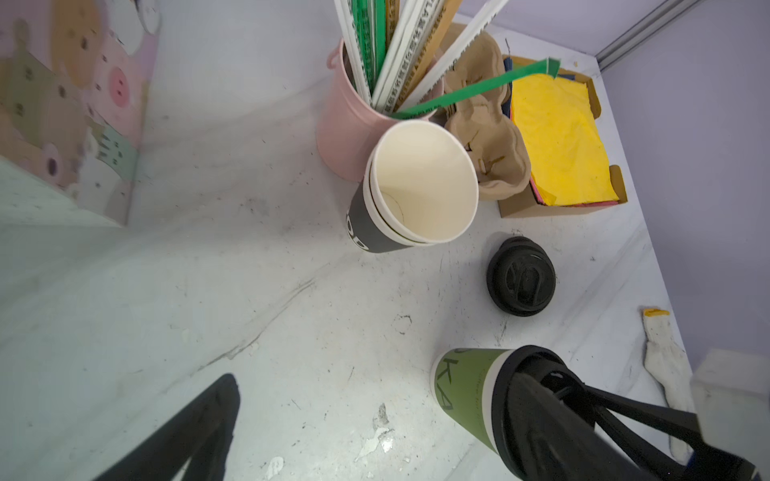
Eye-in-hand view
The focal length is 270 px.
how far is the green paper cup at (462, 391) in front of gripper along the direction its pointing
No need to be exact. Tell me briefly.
Approx. 93 millimetres.
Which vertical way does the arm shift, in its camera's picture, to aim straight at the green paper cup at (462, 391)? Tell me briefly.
It has to go down to point at the green paper cup at (462, 391).
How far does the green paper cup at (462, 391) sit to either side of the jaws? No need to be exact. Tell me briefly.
74 millimetres to the right or so.
